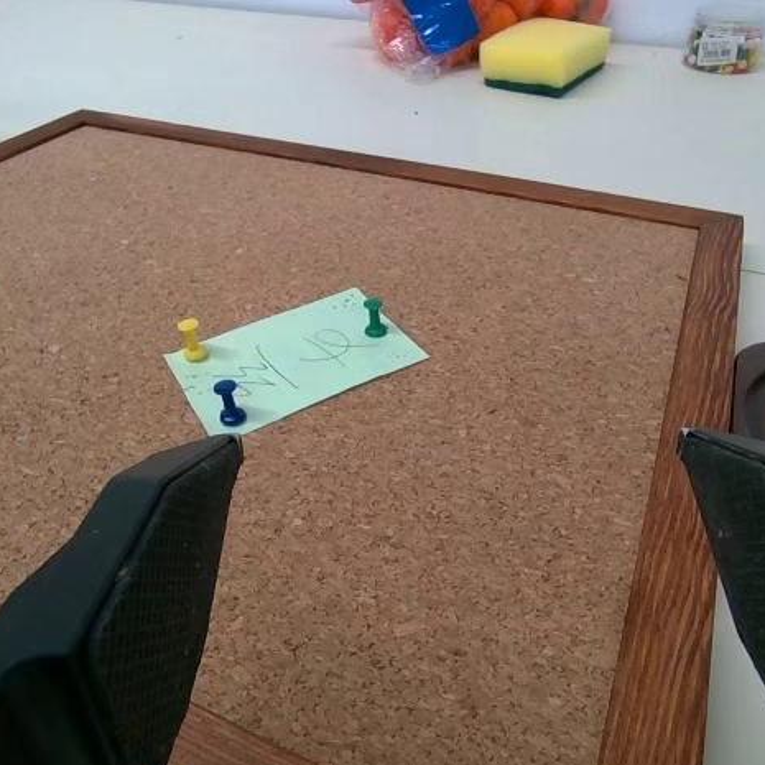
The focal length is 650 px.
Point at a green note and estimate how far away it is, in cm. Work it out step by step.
Location: (298, 361)
Edge pixels: (187, 401), (394, 325)
Size in the image = √((394 - 187)² + (401 - 325)²) = 221 px
True size ≈ 7.4 cm
Distance = focal length · true size / size in the image = 650 · 7.4 / 221 = 21.8 cm
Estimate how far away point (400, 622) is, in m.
0.143
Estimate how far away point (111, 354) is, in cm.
21.8
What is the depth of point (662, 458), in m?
0.178
